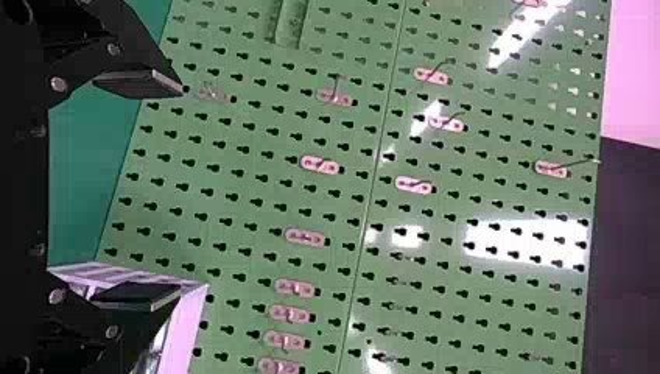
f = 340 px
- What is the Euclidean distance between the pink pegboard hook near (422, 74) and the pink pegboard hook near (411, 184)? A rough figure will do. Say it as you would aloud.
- twenty-five centimetres
